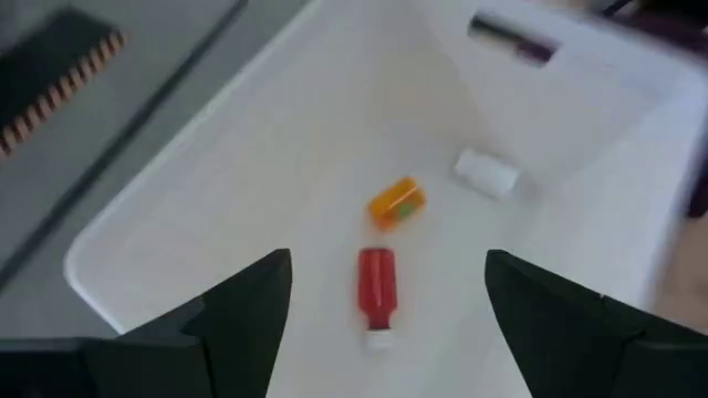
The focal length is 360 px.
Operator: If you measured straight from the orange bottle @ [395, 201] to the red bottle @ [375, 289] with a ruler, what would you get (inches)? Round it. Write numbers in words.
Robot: four inches
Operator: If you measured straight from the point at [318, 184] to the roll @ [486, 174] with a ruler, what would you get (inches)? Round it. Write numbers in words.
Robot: nine inches
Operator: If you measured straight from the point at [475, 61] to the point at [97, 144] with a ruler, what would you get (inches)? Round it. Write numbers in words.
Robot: twenty-two inches
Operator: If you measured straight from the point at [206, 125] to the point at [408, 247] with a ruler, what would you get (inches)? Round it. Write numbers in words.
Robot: eleven inches
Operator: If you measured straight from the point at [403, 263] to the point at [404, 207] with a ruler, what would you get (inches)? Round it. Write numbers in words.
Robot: three inches
